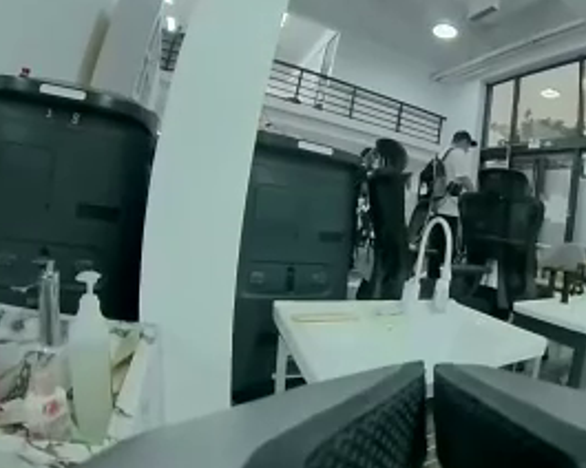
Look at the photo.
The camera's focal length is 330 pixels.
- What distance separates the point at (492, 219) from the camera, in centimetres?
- Roughly 156.5 cm.
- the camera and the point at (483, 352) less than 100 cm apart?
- Yes.
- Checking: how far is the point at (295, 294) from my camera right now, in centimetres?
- Looks like 122.0 cm.
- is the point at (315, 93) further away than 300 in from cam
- No.
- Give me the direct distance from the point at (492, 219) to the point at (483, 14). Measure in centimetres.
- It's about 553.3 cm.
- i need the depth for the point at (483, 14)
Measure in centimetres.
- Estimated at 463.5 cm.
